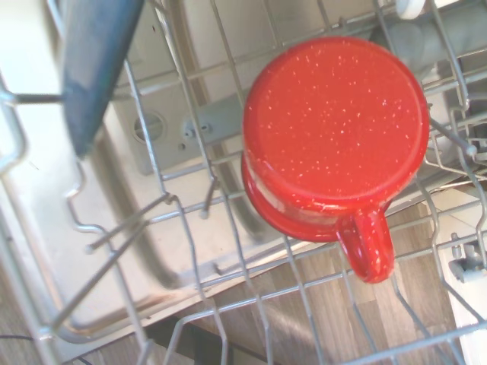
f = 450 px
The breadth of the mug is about 8 centimetres.
